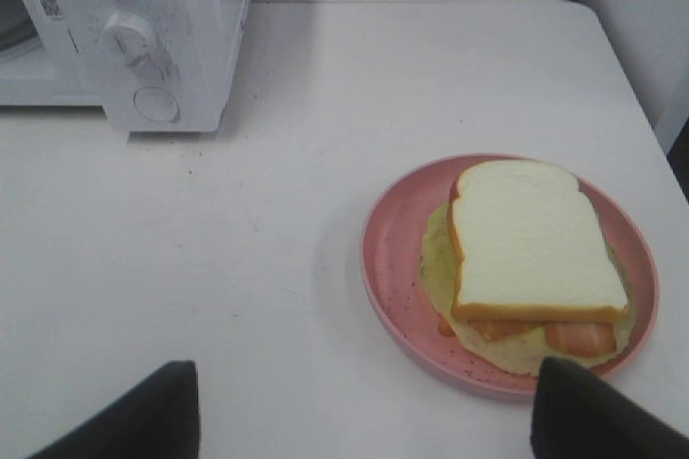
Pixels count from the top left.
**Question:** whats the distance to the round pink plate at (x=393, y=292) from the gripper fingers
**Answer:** 0.299m

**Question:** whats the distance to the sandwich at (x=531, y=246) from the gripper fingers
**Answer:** 0.289m

